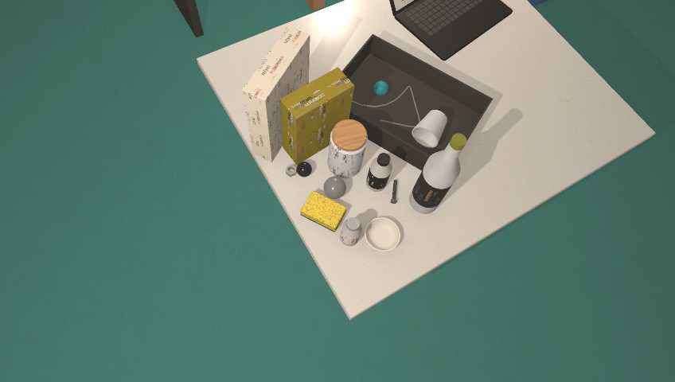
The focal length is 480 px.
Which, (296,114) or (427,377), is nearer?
(296,114)

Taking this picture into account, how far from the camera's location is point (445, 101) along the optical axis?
53.50 inches

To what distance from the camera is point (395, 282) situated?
1.13 meters

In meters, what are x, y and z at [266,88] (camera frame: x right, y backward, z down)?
(-0.150, -1.006, -0.215)

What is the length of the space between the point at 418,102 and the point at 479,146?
21.1 cm

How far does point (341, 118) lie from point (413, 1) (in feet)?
1.84

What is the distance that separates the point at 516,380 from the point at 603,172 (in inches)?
43.43

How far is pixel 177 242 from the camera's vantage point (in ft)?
6.57

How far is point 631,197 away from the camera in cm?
225.2

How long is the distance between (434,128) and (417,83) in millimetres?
209

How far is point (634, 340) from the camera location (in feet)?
6.46

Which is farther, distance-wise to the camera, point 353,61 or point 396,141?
point 353,61

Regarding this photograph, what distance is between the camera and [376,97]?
1.35m

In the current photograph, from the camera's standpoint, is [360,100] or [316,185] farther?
[360,100]

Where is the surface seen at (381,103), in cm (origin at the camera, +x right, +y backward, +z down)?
(12.4, -134.1, -24.7)

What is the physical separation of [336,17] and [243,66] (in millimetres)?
334

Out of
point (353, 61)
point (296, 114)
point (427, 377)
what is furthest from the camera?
point (427, 377)

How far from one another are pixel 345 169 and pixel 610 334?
59.15 inches

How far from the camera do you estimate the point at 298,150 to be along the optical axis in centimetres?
117.8

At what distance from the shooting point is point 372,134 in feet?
4.13

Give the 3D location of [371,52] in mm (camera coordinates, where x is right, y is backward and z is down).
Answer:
(100, -1408, -406)

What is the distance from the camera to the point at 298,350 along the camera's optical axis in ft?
6.09

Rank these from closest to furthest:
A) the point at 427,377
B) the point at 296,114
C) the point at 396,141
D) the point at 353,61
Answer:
the point at 296,114 < the point at 396,141 < the point at 353,61 < the point at 427,377
